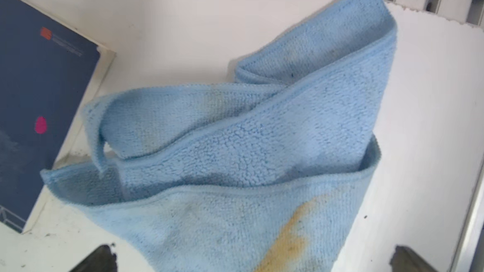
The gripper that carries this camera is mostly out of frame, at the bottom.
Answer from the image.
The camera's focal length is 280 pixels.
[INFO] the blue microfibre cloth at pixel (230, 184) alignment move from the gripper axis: Left by 1.0 cm, down by 2.0 cm.
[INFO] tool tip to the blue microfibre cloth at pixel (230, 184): 6.3 cm.
